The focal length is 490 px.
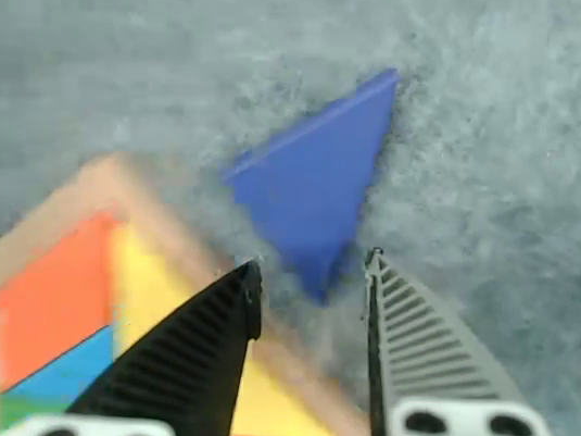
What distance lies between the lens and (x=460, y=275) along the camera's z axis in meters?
0.140

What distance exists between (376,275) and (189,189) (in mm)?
54

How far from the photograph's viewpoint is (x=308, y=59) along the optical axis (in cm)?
11.6

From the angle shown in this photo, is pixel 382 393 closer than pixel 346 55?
Yes

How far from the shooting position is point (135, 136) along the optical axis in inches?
5.01

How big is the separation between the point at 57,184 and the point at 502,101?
11.8 centimetres

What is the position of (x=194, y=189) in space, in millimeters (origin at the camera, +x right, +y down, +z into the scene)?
(-26, -8, 131)

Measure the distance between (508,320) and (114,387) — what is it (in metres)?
0.112

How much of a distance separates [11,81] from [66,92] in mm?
14

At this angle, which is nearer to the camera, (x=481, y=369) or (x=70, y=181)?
(x=481, y=369)

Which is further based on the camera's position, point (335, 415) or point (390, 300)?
point (335, 415)

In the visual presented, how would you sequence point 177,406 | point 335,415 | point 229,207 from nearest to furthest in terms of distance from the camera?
point 177,406, point 229,207, point 335,415

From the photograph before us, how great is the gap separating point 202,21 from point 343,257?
2.84 inches

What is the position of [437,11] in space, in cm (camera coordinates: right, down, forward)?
(3.3, -4.6, 10.9)

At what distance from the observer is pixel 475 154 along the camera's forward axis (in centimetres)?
12.4

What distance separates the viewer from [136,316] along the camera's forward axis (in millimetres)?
146

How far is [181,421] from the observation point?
8.1cm

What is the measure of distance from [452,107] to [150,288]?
0.095 metres

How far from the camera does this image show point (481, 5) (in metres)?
0.108

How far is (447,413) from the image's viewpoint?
7.5 cm

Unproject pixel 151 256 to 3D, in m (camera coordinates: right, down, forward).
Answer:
(-0.039, 0.011, 0.137)

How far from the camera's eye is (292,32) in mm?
113

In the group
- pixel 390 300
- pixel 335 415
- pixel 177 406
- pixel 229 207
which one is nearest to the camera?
pixel 177 406
